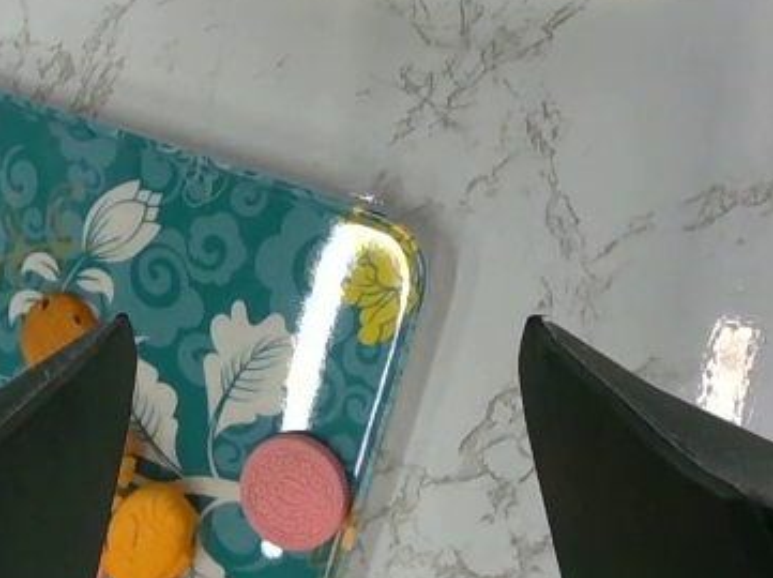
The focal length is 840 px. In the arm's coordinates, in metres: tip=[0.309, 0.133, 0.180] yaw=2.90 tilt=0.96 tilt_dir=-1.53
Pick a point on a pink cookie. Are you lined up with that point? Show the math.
Pink cookie: pixel (292, 482)
Where the gripper would land if lowered vertically: (498, 299)
Offset right in the picture ~ -0.078 m
Offset up in the picture ~ -0.071 m
Picture right, in the arm's axes = (cos(yaw), sin(yaw)) = (cos(2.90), sin(2.90)) = (-0.971, 0.239)
Picture up, in the arm's axes = (-sin(yaw), cos(yaw)) = (-0.239, -0.971)
Move = offset right * picture right + offset up * picture up = -0.078 * (-0.971, 0.239) + (-0.071) * (-0.239, -0.971) = (0.093, 0.050) m
Target = tip + move = (0.309, 0.133) + (0.093, 0.050) = (0.402, 0.183) m
Length of the move = sqrt(0.093**2 + 0.050**2) = 0.106 m
Lined up (within 0.02 m)? 0.106 >= 0.02, so no
